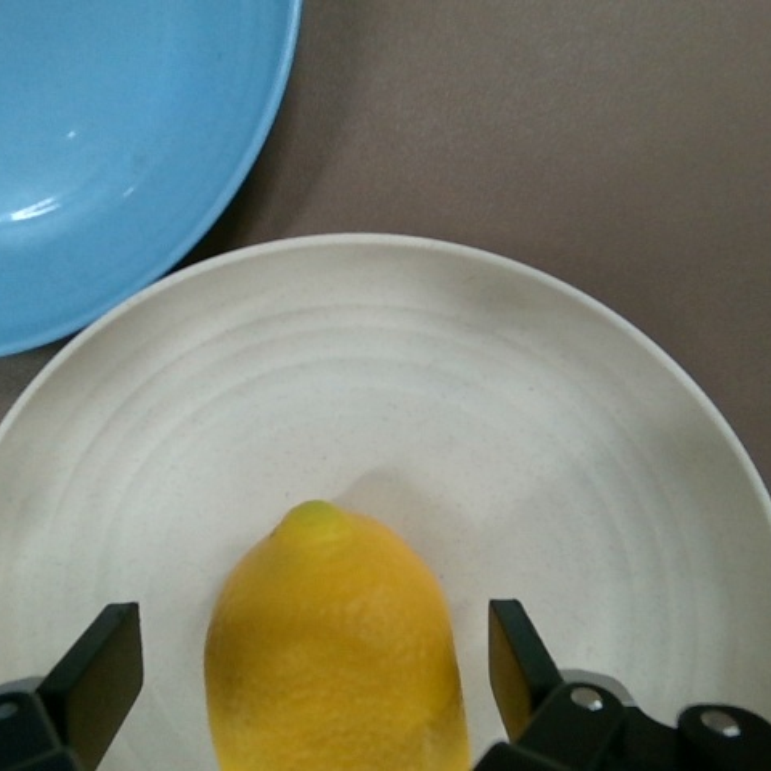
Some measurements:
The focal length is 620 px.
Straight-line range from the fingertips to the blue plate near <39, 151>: 149 millimeters.
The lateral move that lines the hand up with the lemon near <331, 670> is 5 millimeters to the right.
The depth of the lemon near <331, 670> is 133 millimeters.
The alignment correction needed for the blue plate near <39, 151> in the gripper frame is 78 millimeters to the left and 124 millimeters up.
